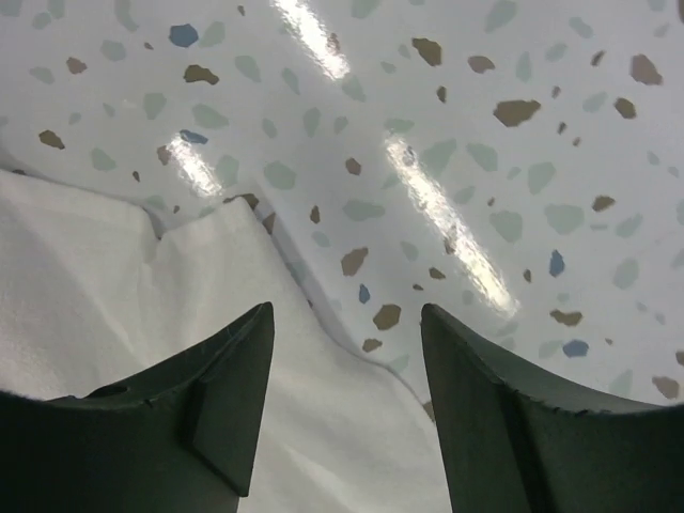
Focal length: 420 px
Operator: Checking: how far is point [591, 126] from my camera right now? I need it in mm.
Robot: 232 mm
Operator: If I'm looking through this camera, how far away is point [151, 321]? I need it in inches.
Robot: 10 in
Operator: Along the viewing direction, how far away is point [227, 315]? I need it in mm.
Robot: 262 mm
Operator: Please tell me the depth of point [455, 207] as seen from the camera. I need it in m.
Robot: 0.24 m
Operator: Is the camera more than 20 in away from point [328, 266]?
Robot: No
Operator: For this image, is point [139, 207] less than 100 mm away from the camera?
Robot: No
